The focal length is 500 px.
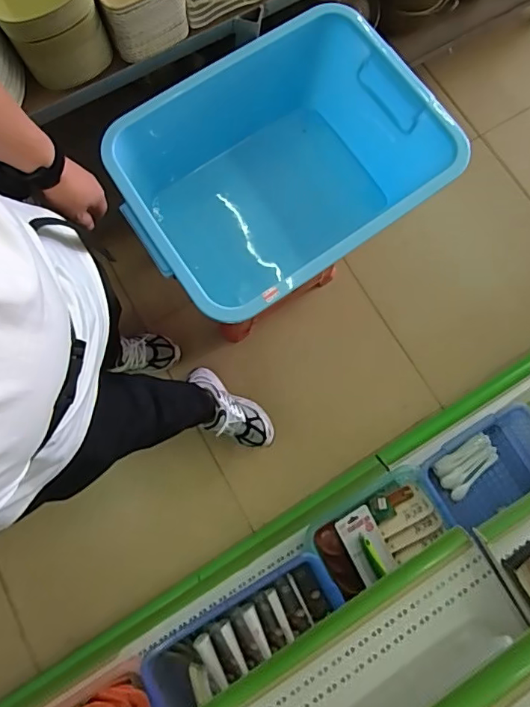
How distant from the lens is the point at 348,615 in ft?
3.07

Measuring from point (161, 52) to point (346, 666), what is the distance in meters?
0.99

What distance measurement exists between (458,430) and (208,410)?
577 millimetres

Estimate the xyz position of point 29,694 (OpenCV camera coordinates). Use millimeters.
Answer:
(-510, 695, 1219)

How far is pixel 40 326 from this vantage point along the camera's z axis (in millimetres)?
357

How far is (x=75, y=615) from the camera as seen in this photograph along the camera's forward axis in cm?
133.1

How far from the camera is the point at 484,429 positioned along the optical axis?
48.71 inches

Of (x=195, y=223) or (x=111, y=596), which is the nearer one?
(x=195, y=223)

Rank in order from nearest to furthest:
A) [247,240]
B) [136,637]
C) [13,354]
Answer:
[13,354], [247,240], [136,637]

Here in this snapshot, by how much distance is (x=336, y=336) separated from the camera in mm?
1449

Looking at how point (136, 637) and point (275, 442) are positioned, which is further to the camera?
point (275, 442)

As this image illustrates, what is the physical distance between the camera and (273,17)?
72.4 cm

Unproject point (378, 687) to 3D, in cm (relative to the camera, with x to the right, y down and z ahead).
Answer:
(16.3, 47.7, 90.0)

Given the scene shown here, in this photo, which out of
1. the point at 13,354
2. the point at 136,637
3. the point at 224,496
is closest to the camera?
the point at 13,354

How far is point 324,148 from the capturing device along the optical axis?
954 mm

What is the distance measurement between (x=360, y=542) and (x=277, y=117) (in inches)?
35.67

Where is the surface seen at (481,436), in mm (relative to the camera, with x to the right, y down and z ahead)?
(489, 167, 1258)

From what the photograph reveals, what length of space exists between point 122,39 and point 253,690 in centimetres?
101.9

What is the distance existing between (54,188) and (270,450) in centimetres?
98.5

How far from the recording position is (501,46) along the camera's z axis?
4.577 feet

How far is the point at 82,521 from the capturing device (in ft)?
4.61

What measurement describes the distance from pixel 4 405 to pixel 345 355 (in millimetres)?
1176
